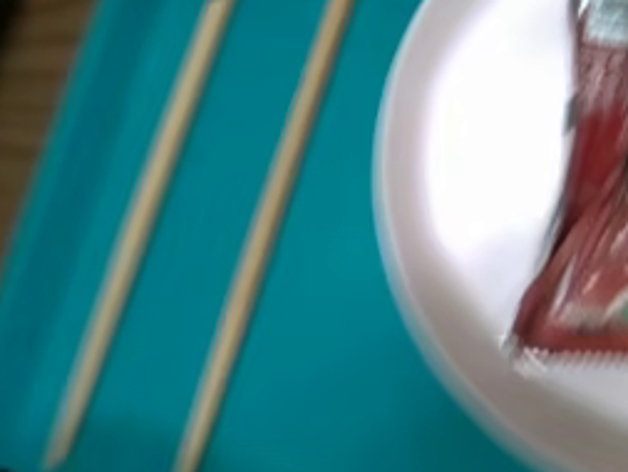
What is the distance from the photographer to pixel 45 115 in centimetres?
30.4

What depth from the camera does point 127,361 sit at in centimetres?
28.0

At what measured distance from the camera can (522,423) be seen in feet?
0.705

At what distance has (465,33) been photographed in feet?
0.771

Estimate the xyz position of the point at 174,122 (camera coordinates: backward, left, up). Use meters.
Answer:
(-0.276, 0.046, 0.038)

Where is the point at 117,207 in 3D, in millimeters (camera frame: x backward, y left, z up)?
(-286, 67, 10)

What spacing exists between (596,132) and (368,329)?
0.296 ft

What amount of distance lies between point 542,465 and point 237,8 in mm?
177

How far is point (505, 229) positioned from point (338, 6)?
0.297 ft

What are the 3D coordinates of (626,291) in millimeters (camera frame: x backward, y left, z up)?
(-212, -85, -15)

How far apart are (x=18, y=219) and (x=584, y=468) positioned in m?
0.214

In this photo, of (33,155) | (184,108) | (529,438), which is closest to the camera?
(529,438)

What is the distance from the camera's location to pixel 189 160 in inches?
10.94

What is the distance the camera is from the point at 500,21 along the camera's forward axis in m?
0.234

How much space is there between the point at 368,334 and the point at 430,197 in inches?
1.87

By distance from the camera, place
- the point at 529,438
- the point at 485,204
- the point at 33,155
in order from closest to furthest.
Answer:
the point at 529,438, the point at 485,204, the point at 33,155

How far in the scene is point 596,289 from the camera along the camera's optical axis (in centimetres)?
21.4

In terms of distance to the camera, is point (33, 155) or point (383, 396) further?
point (33, 155)

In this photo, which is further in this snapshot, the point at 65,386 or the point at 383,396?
the point at 65,386

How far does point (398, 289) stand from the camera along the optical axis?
227 mm

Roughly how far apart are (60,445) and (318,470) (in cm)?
9.4

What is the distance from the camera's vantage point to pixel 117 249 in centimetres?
28.4

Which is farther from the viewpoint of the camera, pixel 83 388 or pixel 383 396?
pixel 83 388
